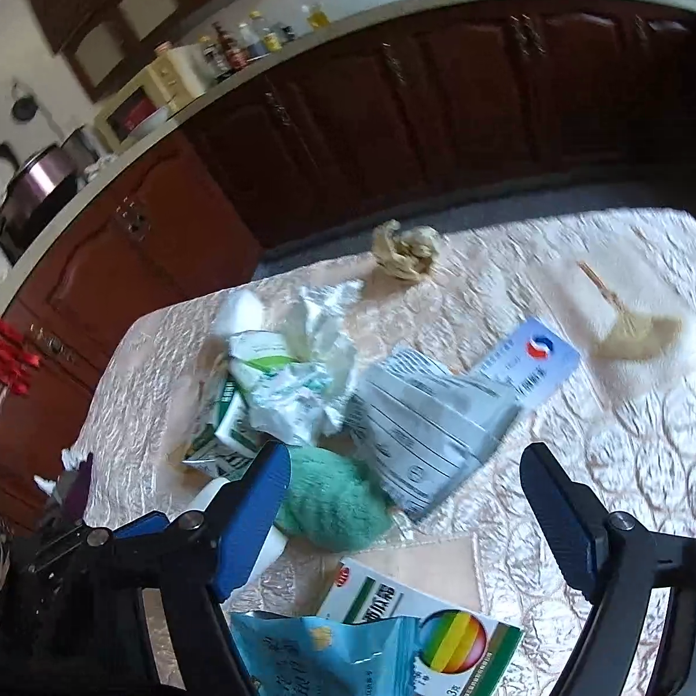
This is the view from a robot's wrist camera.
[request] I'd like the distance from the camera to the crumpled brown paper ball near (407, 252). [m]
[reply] 0.294
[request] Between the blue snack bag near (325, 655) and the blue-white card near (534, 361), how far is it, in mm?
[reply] 207
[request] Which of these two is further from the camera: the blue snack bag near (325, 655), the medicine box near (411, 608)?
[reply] medicine box
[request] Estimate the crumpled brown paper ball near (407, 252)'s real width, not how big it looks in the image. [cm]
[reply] 5.7
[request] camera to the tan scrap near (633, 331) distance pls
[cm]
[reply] 21.2
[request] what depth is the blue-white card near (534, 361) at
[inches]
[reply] 8.9
